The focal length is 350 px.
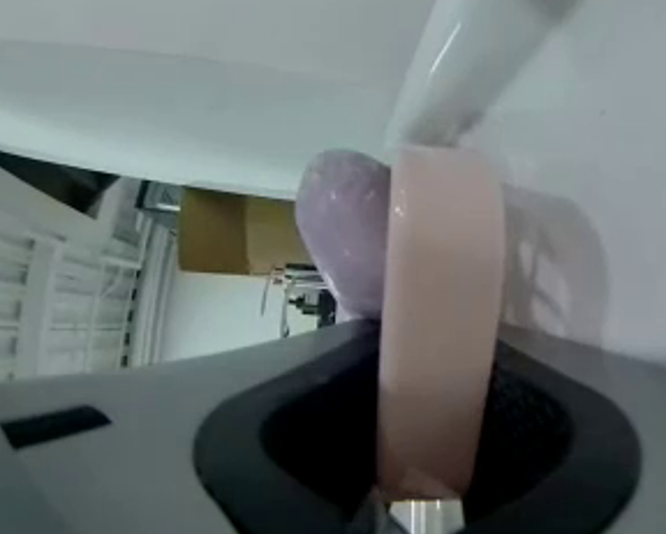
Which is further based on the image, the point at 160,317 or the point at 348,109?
the point at 160,317

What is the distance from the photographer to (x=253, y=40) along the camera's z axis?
0.563ft

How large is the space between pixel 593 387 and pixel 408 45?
19.1 cm

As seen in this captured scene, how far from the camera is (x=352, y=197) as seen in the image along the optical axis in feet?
0.325

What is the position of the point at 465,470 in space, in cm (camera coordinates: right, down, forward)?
(3.2, 5.7, 9.1)

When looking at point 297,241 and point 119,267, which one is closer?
point 297,241

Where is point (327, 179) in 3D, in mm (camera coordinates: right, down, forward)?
(-2, -25, 103)

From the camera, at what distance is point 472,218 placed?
2.91 inches

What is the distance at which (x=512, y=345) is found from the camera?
89 millimetres

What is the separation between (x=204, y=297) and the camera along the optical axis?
12.331 ft

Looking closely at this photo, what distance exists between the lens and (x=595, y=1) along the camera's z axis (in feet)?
0.148

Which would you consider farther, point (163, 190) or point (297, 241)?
point (163, 190)

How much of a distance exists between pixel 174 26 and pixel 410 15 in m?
0.145

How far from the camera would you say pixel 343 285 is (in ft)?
0.355

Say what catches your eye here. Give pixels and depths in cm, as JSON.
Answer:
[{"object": "soap dish", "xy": [442, 287], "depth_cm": 7.8}]

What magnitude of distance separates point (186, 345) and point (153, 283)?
680 mm

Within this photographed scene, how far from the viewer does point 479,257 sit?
0.075 metres

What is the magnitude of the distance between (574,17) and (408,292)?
0.077 m
